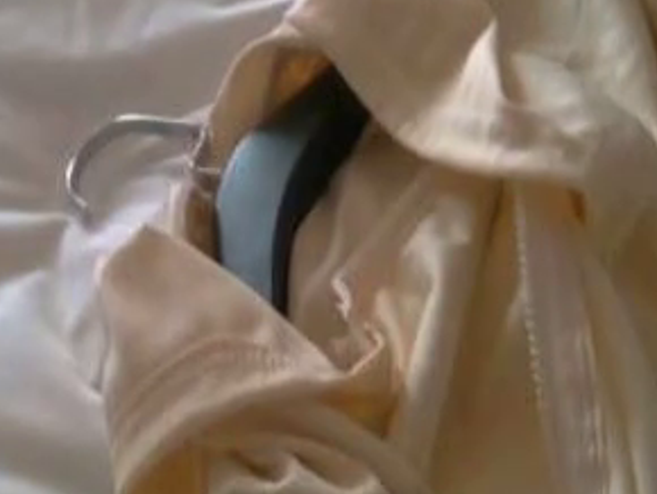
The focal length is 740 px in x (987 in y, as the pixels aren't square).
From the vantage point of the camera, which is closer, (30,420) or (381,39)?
(30,420)

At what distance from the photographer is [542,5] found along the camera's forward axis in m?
0.355

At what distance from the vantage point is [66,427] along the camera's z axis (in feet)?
0.905

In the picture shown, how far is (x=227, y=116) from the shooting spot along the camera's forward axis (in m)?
0.358

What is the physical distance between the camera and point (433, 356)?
25.8cm

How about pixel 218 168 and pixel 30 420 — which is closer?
pixel 30 420

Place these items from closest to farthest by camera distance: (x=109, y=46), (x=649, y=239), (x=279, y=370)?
(x=279, y=370) < (x=649, y=239) < (x=109, y=46)

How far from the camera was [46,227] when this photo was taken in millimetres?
348

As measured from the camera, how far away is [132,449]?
0.236 m

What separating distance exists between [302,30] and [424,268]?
0.119 meters

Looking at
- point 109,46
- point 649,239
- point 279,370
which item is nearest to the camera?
point 279,370

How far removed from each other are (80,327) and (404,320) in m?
0.138

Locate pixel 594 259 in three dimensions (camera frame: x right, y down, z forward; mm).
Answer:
(94, 4, 277)

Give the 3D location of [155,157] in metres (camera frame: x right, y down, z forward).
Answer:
(-0.092, -0.035, 0.381)

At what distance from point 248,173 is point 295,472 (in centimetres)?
13.4

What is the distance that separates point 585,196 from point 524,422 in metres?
0.065

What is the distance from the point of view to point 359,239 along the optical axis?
30.7 cm

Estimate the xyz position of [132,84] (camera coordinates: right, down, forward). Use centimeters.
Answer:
(-11.2, -6.9, 41.2)

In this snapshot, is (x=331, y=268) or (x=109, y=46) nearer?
(x=331, y=268)

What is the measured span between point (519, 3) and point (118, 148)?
207mm

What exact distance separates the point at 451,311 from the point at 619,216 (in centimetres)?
6.7

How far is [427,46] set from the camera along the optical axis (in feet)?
1.132

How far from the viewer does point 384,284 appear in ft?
0.944
